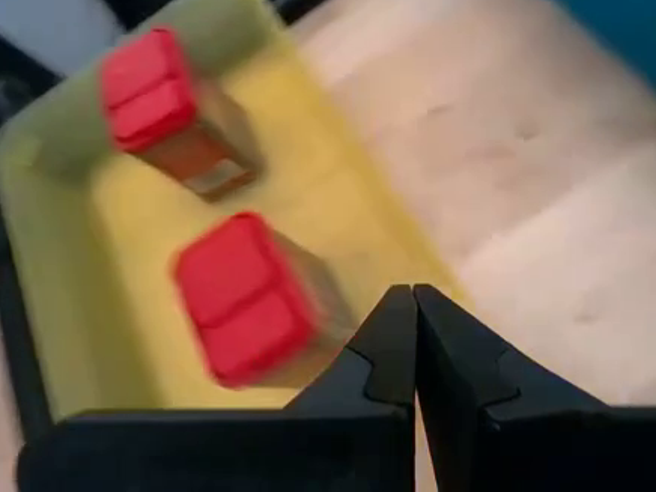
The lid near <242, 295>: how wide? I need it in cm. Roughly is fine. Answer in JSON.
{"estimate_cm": 4}
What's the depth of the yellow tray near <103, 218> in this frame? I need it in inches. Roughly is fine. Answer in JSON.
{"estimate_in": 13}
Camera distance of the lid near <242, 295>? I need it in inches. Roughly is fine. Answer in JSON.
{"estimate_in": 8}
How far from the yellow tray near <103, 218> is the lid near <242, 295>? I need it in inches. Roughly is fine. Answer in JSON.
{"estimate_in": 7}
